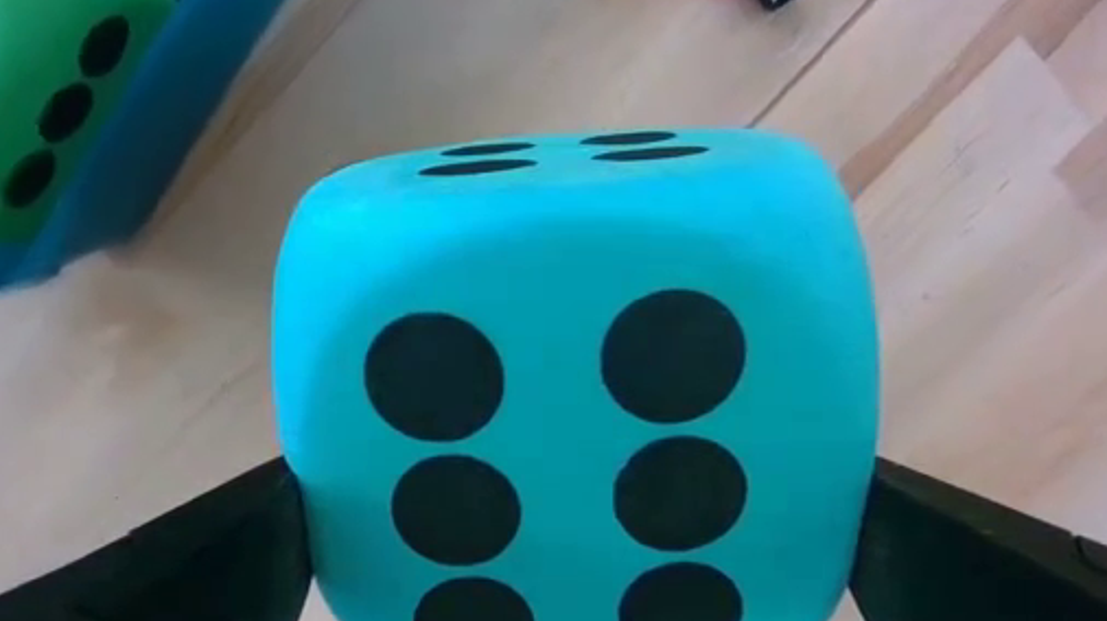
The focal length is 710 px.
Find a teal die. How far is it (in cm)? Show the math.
Location: (578, 324)
Edge pixels: (283, 436), (875, 408)
Size in the image = √((875 − 283)² + (436 − 408)²) = 593 px
Actual size ≈ 7.5 cm
Depth = focal length × actual size / size in the image = 710 × 7.5 / 593 = 9.0 cm
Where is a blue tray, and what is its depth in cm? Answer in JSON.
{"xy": [224, 7], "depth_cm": 18.7}
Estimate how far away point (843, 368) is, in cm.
8.5
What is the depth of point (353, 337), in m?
0.09
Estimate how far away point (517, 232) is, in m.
0.08
